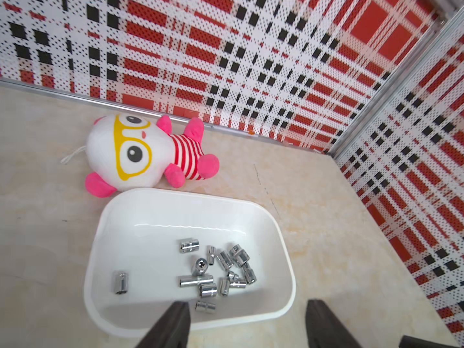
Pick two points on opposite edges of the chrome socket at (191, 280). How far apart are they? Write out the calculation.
Physical size ≈ 4.8 cm
Endpoints: (178, 281), (213, 279)
Size in the image = √((213 − 178)² + (281 − 279)²) = 35 px
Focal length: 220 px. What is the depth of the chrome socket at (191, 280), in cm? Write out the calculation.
Distance = focal length × physical size ÷ size in the image = 220 × 4.8 ÷ 35 = 30.2 cm
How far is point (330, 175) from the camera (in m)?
0.70
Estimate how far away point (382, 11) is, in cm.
53.0
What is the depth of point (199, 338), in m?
0.27
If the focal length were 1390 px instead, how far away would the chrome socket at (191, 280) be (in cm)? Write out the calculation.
Distance = focal length × physical size ÷ size in the image = 1390 × 4.8 ÷ 35 = 190.6 cm
